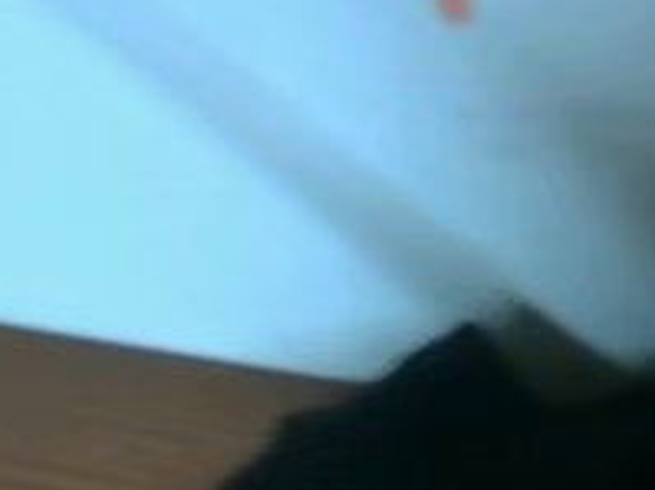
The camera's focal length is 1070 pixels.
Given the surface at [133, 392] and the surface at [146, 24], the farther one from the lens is the surface at [133, 392].
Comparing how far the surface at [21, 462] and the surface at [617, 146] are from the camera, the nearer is the surface at [617, 146].
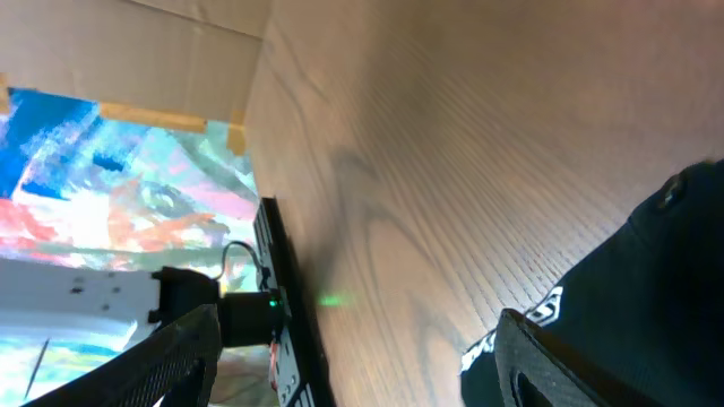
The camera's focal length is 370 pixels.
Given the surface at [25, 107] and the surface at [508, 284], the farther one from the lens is the surface at [25, 107].
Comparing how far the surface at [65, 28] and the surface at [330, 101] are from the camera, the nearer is the surface at [330, 101].
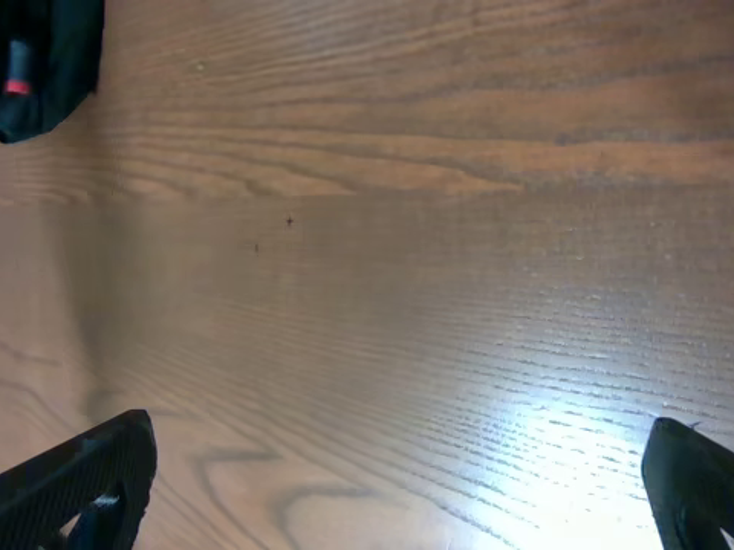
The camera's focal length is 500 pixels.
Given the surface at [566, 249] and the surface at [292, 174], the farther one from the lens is the surface at [292, 174].
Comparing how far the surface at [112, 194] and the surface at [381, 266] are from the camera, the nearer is the surface at [381, 266].
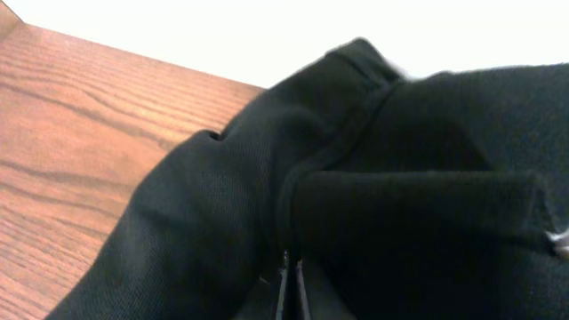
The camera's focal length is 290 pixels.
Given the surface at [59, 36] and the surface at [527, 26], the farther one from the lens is the surface at [59, 36].
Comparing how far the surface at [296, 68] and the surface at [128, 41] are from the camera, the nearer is the surface at [296, 68].
